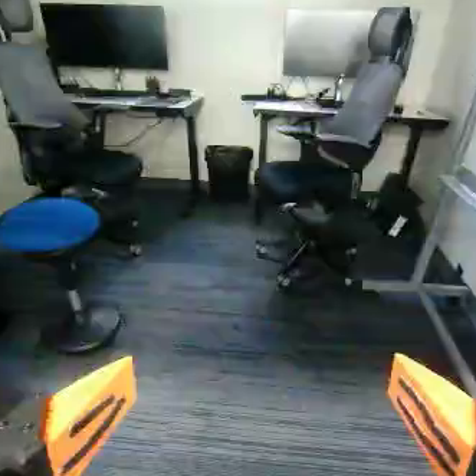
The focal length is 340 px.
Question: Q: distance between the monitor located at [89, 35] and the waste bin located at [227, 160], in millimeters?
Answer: 1198 millimeters

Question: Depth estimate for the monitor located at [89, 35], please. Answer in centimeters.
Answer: 227.3 centimeters

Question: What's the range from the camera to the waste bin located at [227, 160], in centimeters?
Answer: 264.1 centimeters

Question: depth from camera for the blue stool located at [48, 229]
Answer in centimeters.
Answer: 115.6 centimeters

